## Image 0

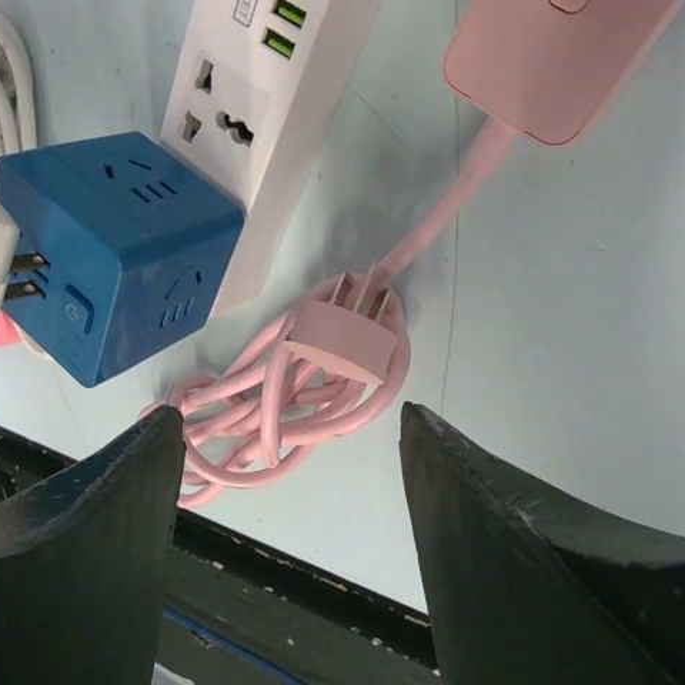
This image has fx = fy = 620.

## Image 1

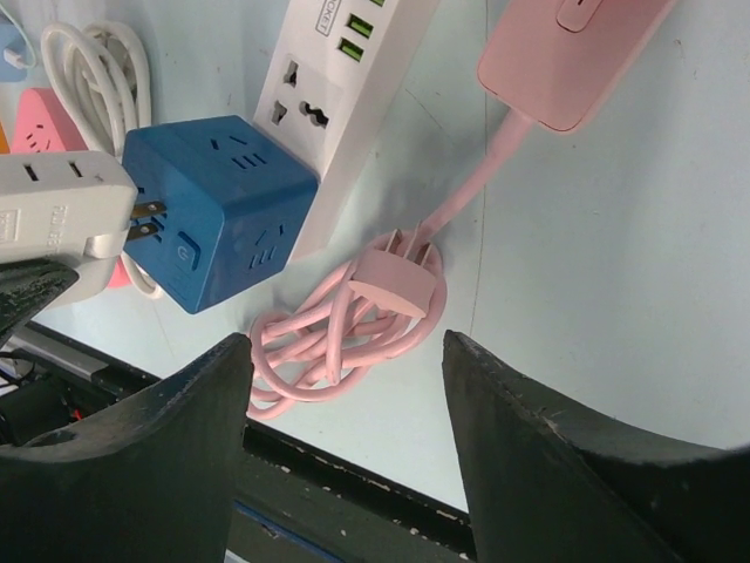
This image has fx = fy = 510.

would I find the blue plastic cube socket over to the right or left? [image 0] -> left
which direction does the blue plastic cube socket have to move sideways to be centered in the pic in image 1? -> right
